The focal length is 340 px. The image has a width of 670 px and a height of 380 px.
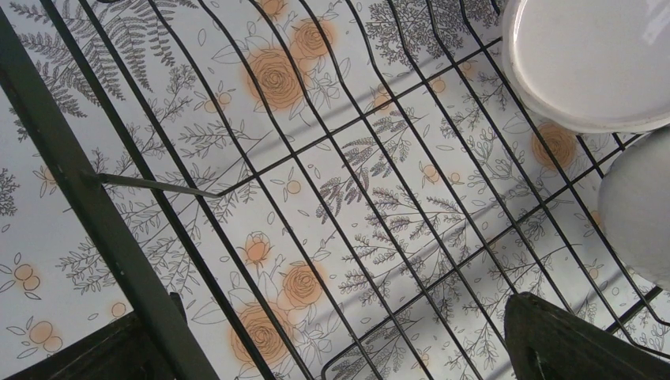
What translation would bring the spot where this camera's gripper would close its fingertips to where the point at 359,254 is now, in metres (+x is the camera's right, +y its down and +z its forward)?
(0.014, 0.010, 0.140)

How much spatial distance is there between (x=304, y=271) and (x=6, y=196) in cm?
18.7

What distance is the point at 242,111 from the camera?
0.766ft

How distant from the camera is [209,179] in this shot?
0.225m

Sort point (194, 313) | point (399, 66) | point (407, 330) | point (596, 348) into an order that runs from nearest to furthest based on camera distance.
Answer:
point (596, 348) → point (194, 313) → point (407, 330) → point (399, 66)

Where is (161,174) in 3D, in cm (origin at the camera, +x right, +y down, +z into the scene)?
(-11.3, -0.9, 22.1)

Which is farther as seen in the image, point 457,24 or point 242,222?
point 457,24

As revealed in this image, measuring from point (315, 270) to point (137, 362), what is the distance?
0.518 ft

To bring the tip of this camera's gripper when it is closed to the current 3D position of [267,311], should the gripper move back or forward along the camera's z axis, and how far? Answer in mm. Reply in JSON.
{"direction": "forward", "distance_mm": 126}

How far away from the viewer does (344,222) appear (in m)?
0.236

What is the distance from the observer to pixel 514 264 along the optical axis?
9.94 inches

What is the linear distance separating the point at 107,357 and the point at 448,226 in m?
0.221

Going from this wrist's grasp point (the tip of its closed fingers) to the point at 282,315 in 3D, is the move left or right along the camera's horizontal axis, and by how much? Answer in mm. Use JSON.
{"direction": "left", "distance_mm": 37}

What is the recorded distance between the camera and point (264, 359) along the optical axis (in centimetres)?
21.8

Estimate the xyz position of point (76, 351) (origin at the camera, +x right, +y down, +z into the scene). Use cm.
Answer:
(-4.9, 3.0, 6.3)

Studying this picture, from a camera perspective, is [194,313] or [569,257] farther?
[569,257]

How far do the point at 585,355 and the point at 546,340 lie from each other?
0.012m

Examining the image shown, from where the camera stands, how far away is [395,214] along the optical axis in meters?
0.242

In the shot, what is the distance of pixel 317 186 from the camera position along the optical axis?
9.29 inches

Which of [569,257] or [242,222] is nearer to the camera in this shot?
[242,222]

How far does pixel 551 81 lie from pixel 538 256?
0.422ft

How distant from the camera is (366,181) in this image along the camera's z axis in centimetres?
24.2

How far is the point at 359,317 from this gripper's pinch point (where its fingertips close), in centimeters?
14.6

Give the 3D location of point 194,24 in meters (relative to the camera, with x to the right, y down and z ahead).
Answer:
(-0.098, -0.113, 0.235)

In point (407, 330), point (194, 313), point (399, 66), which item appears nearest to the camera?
point (194, 313)

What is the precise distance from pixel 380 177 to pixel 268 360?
0.466 ft

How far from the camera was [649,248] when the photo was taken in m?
0.200
